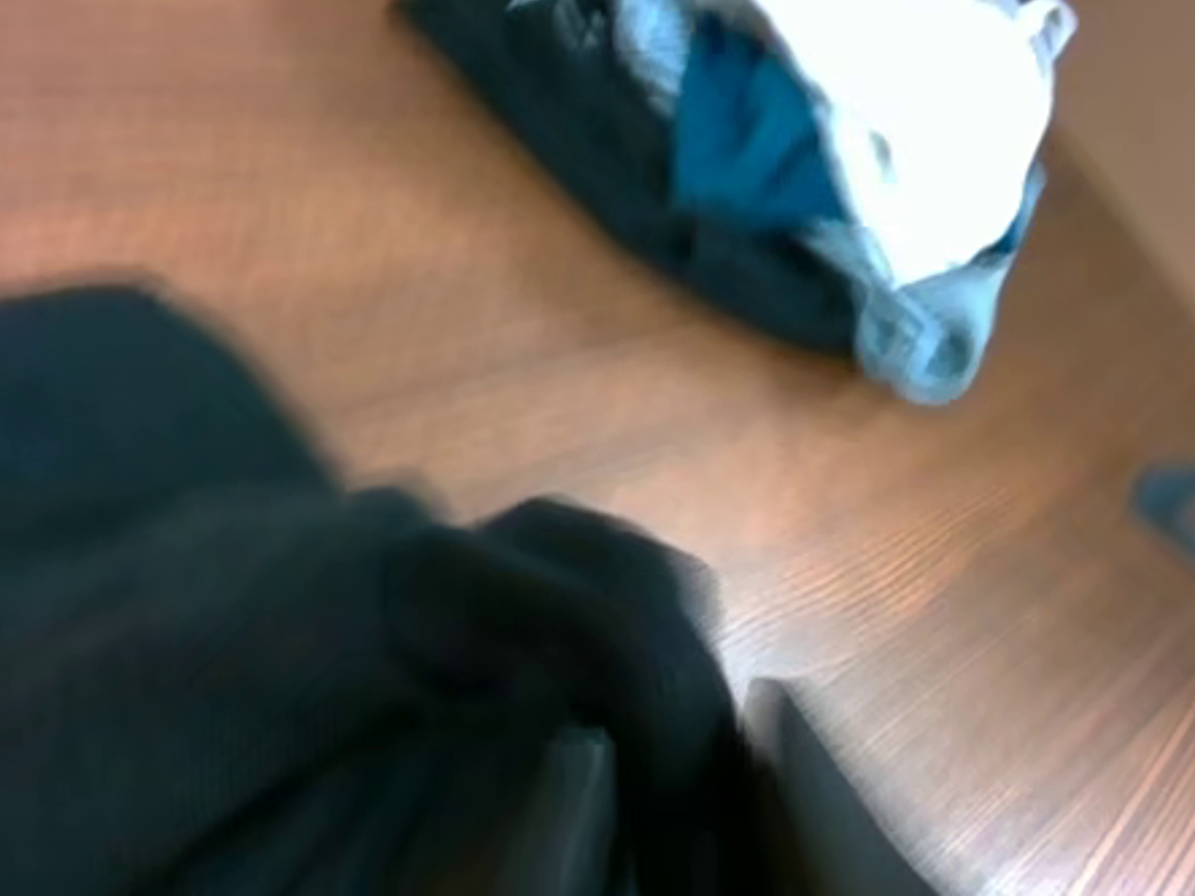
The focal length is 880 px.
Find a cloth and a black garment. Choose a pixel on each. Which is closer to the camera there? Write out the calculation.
Cloth: pixel (753, 182), depth ≈ 33.6 cm
Black garment: pixel (562, 95), depth ≈ 37.2 cm
Compare the depths: 33.6 < 37.2
Closer: cloth
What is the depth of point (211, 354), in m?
0.259
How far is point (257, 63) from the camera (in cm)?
32.7
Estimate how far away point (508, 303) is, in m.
0.334
